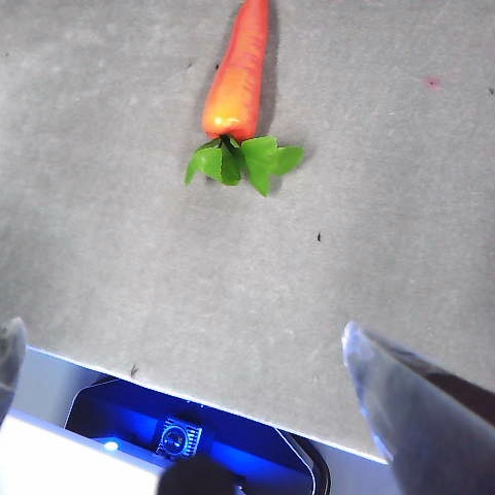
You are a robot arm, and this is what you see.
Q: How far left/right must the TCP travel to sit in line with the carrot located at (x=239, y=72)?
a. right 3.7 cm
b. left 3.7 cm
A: a
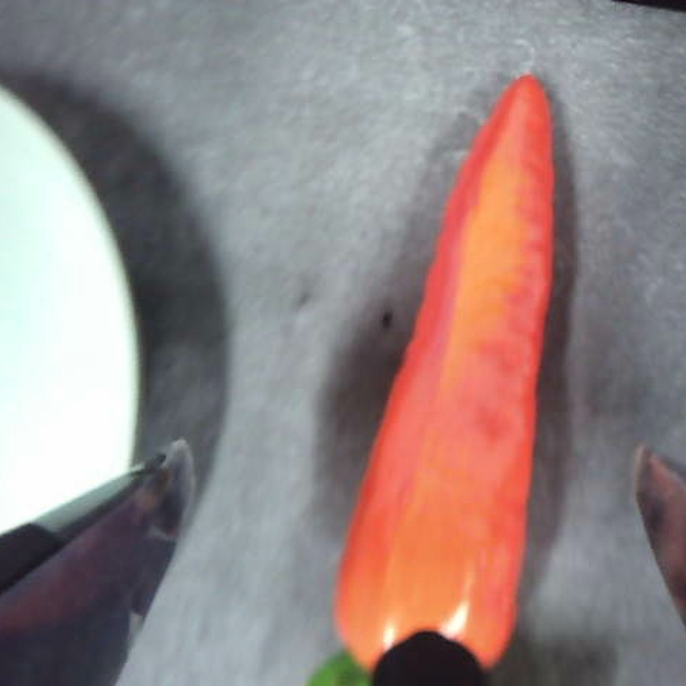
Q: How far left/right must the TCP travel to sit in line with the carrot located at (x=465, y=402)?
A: Right 1.0 cm.
